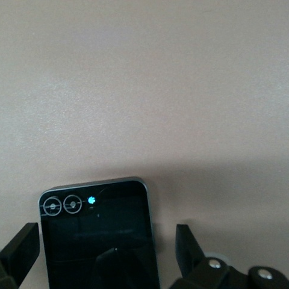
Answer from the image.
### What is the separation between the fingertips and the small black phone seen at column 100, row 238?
It's 0.9 cm.

